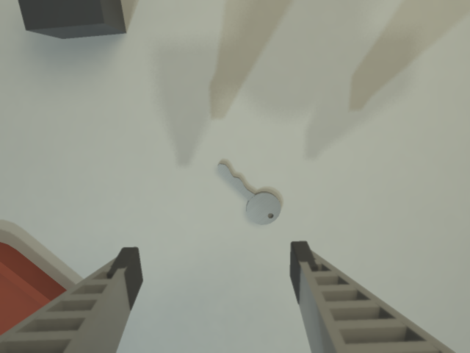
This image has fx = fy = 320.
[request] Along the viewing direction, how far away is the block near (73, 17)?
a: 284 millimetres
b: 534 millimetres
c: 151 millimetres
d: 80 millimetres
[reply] c
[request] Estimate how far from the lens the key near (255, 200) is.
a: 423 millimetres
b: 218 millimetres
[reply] b
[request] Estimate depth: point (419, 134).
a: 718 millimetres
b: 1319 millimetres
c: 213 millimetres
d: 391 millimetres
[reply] c
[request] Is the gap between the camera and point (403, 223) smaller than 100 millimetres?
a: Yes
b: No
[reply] b
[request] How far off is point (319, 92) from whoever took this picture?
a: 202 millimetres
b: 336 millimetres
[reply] a
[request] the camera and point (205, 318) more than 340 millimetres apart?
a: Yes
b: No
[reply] b
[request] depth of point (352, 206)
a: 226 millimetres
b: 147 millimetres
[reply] a
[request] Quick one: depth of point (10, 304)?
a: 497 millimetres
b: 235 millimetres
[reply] b
